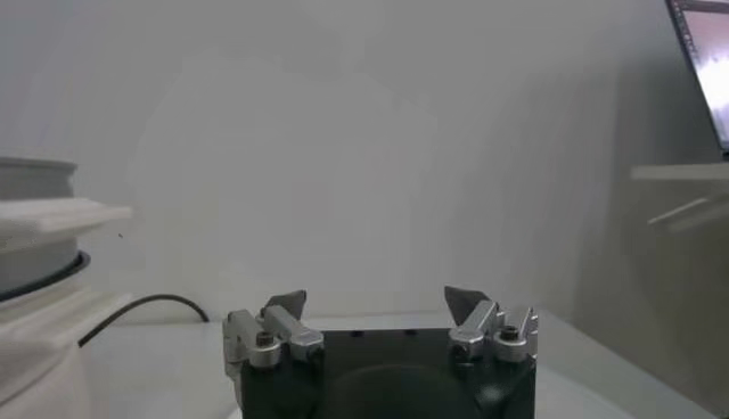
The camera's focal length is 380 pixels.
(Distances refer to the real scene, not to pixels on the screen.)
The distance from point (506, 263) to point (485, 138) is 19.9 cm.
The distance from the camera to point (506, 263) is 59.6 cm.
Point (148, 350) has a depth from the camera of 47.3 cm.
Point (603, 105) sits 58.9 cm from the camera.
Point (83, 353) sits 46.4 cm from the camera.
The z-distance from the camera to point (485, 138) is 57.4 cm.
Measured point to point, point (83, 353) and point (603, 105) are 80.9 cm apart.
